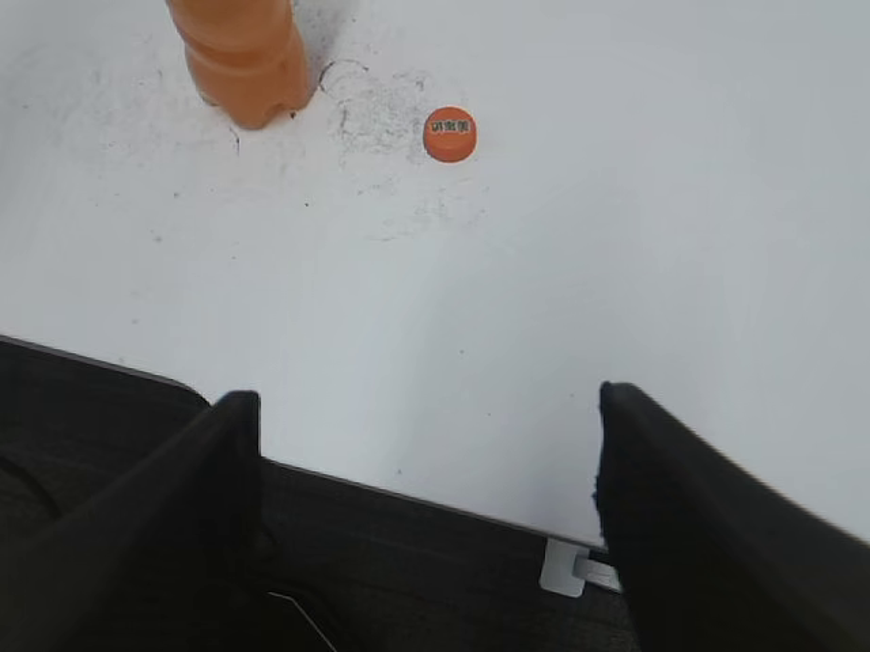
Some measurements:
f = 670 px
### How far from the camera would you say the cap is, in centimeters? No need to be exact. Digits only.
35

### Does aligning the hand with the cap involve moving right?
Yes.

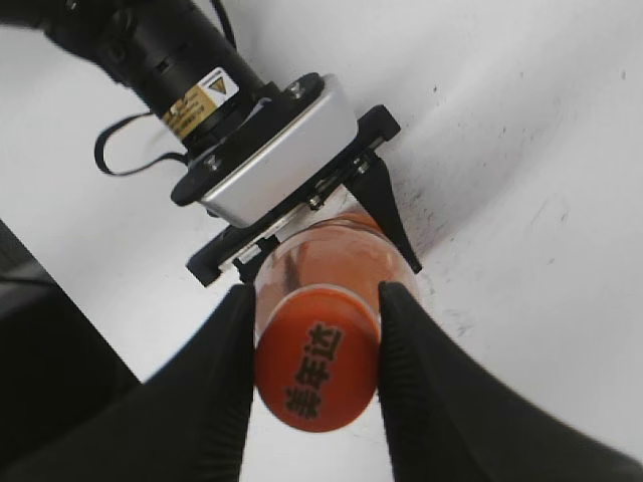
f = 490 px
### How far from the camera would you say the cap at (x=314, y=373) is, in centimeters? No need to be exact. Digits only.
10

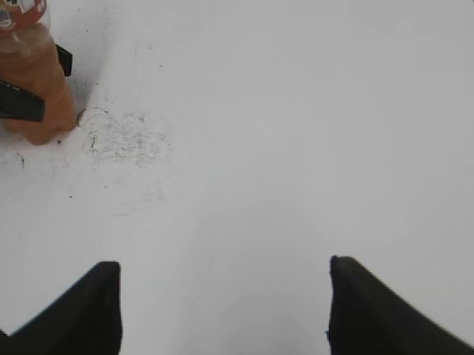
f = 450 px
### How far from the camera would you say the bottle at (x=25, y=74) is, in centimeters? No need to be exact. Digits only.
32

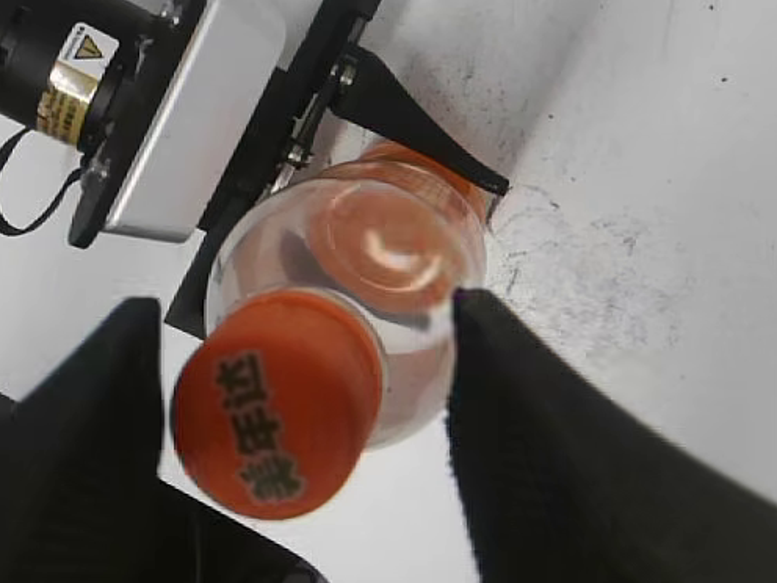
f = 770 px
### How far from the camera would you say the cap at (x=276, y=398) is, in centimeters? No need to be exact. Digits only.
10

